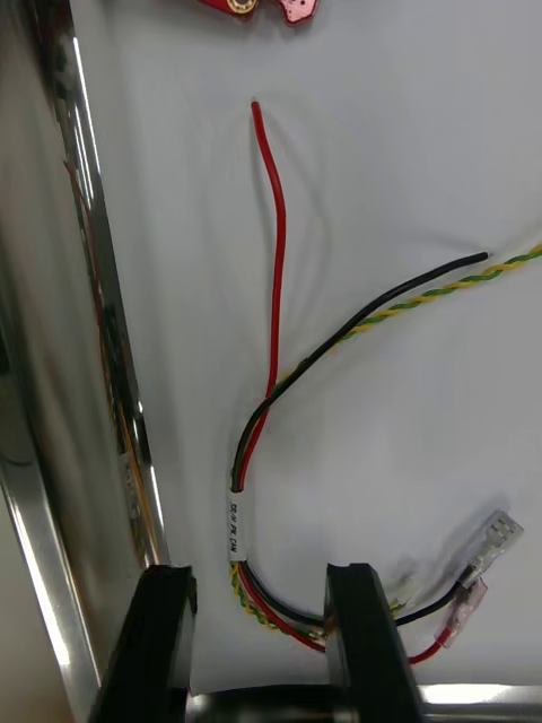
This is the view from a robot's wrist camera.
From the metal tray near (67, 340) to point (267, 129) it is 66 mm.
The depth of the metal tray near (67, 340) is 101 mm.
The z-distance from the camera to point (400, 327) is 110 mm.
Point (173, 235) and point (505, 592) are 139 mm apart.
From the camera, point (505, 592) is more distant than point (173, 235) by 22 mm.
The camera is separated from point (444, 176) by 99 mm.
